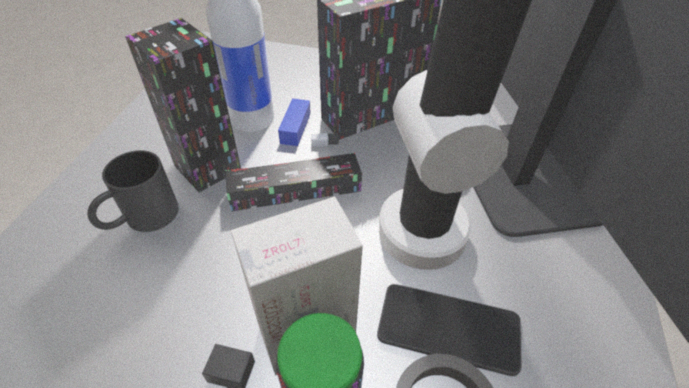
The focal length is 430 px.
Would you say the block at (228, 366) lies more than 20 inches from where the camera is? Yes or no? no
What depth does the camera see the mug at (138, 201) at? approximately 20.9 inches
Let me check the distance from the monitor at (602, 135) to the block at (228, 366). approximately 18.3 inches
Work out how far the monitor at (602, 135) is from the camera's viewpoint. approximately 18.8 inches
